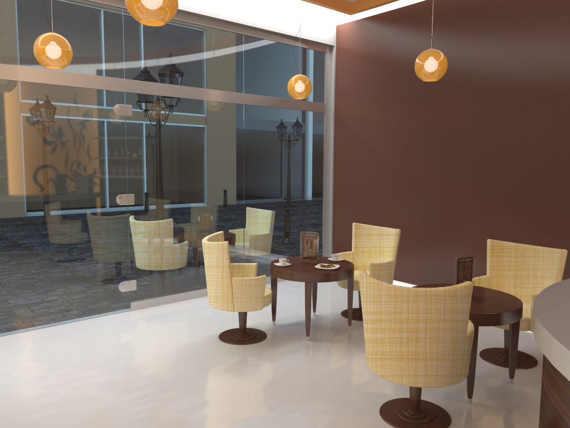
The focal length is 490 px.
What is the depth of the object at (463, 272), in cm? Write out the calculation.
Edge pixels: (457, 256), (457, 284)
True size ≈ 21.7 cm
Size in pixels = 284 − 256 = 28 px
Depth = focal length × true size / size in pixels = 490 × 21.7 / 28 = 379.8 cm
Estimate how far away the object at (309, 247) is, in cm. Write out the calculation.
Edge pixels: (309, 231), (309, 263)
True size ≈ 33.2 cm
Size in pixels = 263 − 231 = 32 px
Depth = focal length × true size / size in pixels = 490 × 33.2 / 32 = 508.4 cm
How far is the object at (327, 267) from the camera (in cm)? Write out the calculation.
Edge pixels: (314, 266), (338, 267)
True size ≈ 24.0 cm
Size in pixels = √((338 − 314)² + (267 − 266)²) = 24 px
Depth = focal length × true size / size in pixels = 490 × 24.0 / 24 = 490.0 cm
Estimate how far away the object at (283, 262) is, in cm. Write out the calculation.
Edge pixels: (274, 263), (291, 263)
True size ≈ 17.5 cm
Size in pixels = 291 − 274 = 17 px
Depth = focal length × true size / size in pixels = 490 × 17.5 / 17 = 504.4 cm
